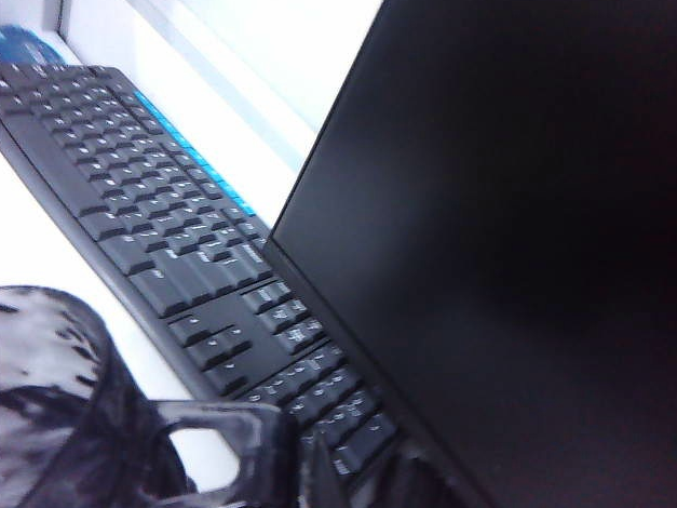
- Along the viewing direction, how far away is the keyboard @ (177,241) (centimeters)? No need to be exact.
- 36 centimeters
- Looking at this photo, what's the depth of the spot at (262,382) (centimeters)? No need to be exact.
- 31 centimeters
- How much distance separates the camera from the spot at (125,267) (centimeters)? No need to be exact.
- 33 centimeters
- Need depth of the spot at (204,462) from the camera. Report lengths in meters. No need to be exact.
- 0.28 meters
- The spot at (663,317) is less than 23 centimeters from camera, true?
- yes
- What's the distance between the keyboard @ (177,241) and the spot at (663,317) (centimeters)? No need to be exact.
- 30 centimeters
